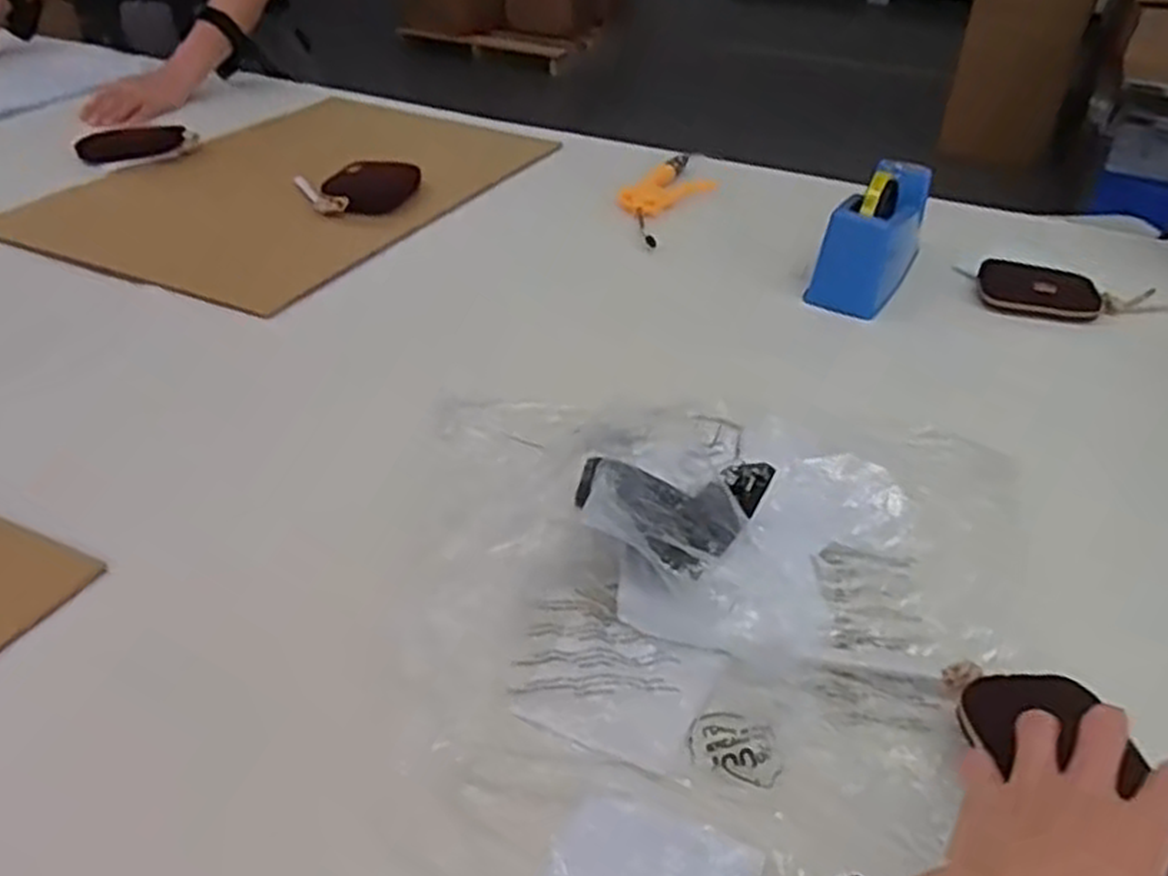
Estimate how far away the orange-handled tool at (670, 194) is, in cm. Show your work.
Edges: (645, 244), (713, 182)
Physical size across the line of sight ≈ 10.8 cm
Size in the image = √((713 − 645)² + (244 − 182)²) = 92 px
Focal length ≈ 920 px
Depth = focal length × physical size ÷ size in the image = 920 × 10.8 ÷ 92 = 108.0 cm
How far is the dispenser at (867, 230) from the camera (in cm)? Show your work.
Edges: (898, 161), (846, 316)
Physical size across the line of sight ≈ 16.4 cm
Size in the image = √((898 − 846)² + (316 − 161)²) = 163 px
Depth = focal length × physical size ÷ size in the image = 920 × 16.4 ÷ 163 = 92.6 cm
